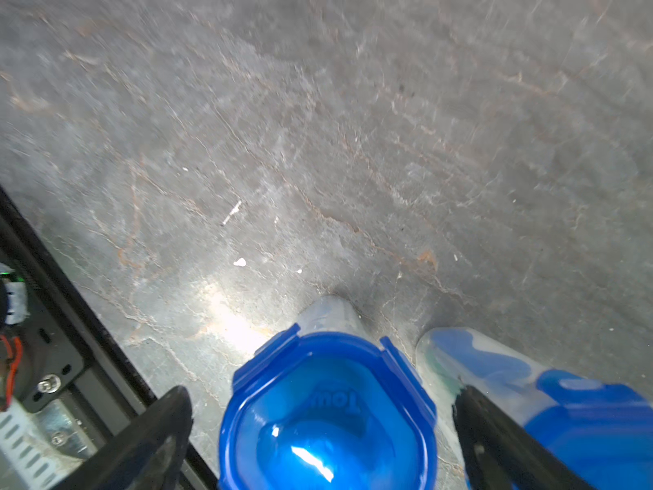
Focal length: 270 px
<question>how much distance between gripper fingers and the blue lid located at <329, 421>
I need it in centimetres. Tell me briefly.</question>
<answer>Approximately 1.9 centimeters.</answer>
